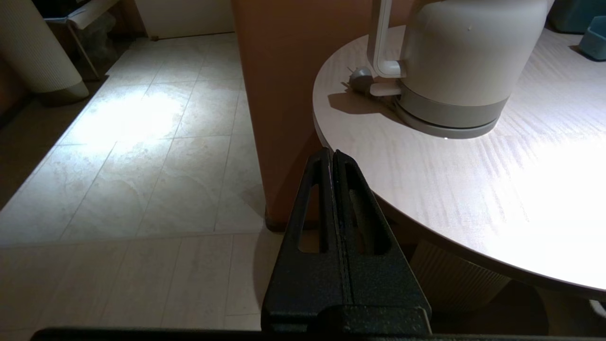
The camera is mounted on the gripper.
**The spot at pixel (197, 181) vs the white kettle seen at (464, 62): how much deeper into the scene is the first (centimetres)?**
The range offset of the spot at pixel (197, 181) beyond the white kettle seen at (464, 62) is 112.3 cm.

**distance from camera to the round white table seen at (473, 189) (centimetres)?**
From where the picture was taken, the round white table seen at (473, 189) is about 33.9 cm away.

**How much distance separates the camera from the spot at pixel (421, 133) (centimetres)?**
The camera is separated from the spot at pixel (421, 133) by 41.0 cm.

